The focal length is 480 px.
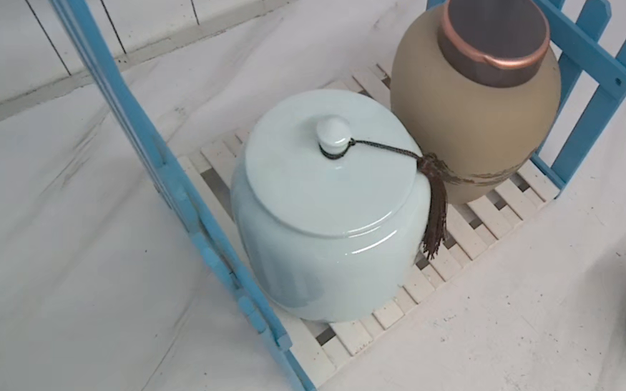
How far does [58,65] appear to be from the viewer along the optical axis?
0.48 meters

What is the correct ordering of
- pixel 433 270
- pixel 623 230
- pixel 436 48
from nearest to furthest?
pixel 436 48
pixel 433 270
pixel 623 230

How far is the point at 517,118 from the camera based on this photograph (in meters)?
0.30

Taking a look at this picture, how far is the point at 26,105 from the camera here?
0.48m

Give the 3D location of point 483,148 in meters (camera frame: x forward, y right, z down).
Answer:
(0.308, 0.115, -0.029)

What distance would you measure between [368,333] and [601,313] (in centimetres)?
20.1

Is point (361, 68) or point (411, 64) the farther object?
point (361, 68)

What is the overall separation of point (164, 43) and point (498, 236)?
1.207ft

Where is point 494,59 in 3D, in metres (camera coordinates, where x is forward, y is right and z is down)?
(0.280, 0.109, -0.076)

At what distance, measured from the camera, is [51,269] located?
392 mm

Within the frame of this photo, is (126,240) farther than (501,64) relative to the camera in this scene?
Yes

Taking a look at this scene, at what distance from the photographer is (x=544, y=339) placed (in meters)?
0.35

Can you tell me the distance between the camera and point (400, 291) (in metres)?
0.36

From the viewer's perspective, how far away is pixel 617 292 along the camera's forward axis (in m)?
0.37

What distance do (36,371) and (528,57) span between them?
37.0 cm

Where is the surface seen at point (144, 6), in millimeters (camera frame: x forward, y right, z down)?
(499, -144, -158)

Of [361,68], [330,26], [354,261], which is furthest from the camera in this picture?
[330,26]

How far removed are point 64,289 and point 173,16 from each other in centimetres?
26.7

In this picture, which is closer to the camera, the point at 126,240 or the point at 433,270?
the point at 433,270

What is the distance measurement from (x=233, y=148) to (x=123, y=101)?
0.19 metres

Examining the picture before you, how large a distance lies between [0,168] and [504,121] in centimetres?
38.5

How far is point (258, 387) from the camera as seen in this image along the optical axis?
0.34 m

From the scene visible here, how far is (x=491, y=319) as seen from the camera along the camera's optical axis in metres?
0.36
